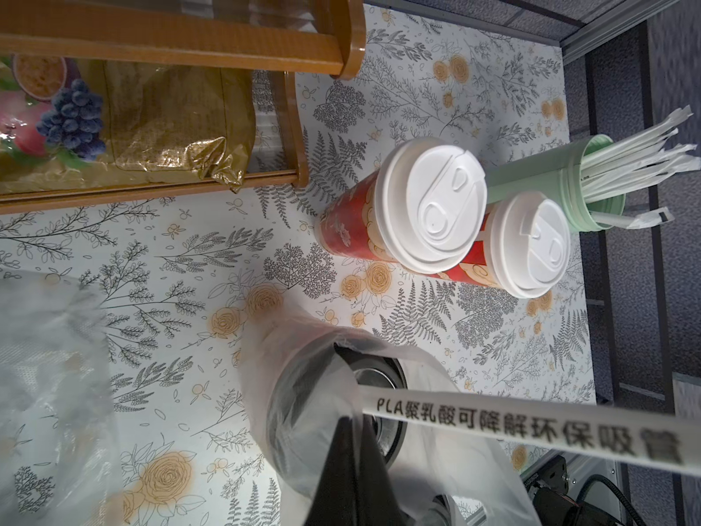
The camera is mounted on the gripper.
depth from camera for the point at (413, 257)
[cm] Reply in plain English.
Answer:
The camera sees the point at (413, 257) at a depth of 19.5 cm.
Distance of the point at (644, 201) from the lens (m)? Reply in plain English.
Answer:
The depth of the point at (644, 201) is 0.563 m.
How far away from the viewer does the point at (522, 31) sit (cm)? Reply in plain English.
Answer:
From where the picture was taken, the point at (522, 31) is about 52.9 cm away.
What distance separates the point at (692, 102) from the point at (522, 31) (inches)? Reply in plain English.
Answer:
Going straight from the point at (692, 102) to the point at (522, 31) covers 11.7 in.
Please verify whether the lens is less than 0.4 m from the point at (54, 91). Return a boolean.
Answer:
True
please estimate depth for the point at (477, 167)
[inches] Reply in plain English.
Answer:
Relative to the camera, the point at (477, 167) sits at a depth of 7.9 in.
